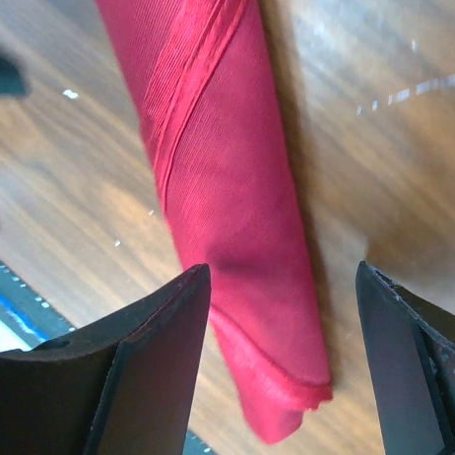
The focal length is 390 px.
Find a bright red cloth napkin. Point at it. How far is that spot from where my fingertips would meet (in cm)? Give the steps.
Where the fingertips would meet: pixel (282, 271), depth ~ 14.9 cm
Bright red cloth napkin: pixel (189, 38), depth ~ 11.2 cm
Forward = object depth - fingertip depth = 11.2 - 14.9 = -3.7 cm
Right of the fingertips ~ -2.7 cm
Down from the fingertips ~ -7.2 cm
Total distance = sqrt(forward**2 + right**2 + down**2) = sqrt((-3.7)**2 + (-2.7)**2 + (-7.2)**2) = 8.5 cm
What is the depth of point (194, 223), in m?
0.14
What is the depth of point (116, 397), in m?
0.07
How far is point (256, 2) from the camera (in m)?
0.12
